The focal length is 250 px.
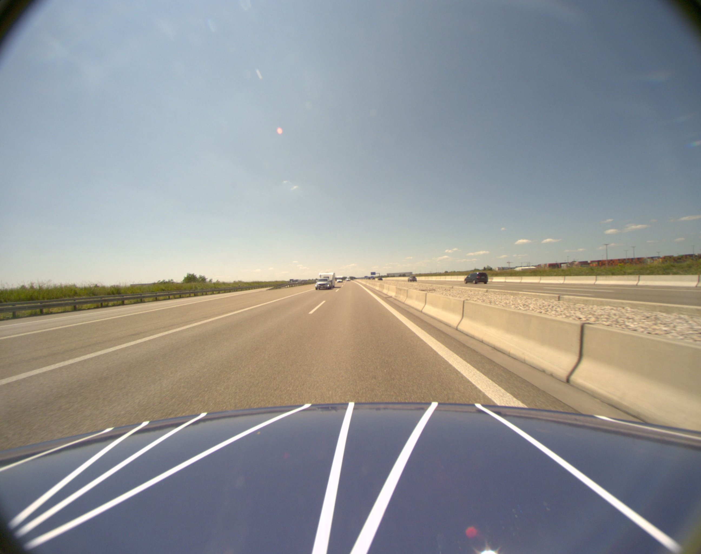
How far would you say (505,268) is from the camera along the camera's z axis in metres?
44.6

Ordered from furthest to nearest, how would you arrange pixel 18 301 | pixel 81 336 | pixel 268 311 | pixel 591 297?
pixel 18 301, pixel 591 297, pixel 268 311, pixel 81 336

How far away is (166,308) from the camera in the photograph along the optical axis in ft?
51.7

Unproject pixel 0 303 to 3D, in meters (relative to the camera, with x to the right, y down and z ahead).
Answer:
(-22.25, 1.53, 15.57)

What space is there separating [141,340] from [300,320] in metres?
4.83

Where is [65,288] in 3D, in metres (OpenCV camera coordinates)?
(-23.50, 0.75, 20.18)

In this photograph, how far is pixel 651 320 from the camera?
172 inches

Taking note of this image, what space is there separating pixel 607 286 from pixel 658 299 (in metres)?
12.7

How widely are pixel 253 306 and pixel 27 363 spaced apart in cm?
1011

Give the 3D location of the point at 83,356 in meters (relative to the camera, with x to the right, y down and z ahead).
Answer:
(-6.31, 1.80, 5.80)

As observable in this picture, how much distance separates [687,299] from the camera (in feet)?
38.9

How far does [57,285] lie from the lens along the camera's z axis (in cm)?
1943

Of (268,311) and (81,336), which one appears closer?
(81,336)

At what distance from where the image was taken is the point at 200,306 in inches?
630

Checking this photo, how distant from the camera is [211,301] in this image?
19584 mm

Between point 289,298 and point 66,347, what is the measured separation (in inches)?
574

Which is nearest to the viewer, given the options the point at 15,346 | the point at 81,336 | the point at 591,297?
the point at 15,346

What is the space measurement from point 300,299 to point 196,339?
1261 cm

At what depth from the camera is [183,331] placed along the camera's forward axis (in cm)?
823

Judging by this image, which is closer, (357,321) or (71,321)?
(357,321)

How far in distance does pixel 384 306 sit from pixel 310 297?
9.74m

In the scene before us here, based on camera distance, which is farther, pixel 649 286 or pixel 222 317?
pixel 649 286

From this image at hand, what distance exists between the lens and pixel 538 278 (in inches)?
1239
